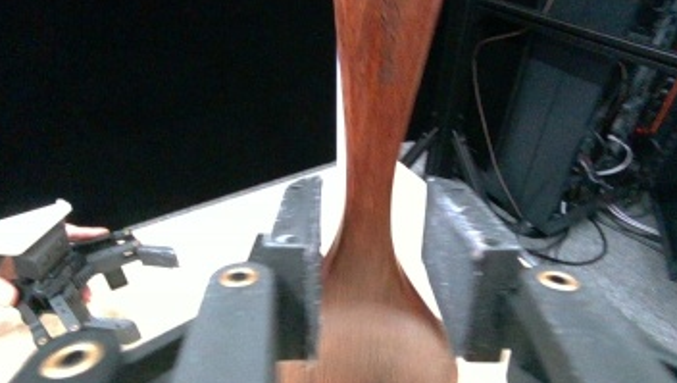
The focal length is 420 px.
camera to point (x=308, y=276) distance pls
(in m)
0.072 metres.
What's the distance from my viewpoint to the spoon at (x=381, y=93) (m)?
0.071 metres.
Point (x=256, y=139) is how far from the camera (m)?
1.171 metres.
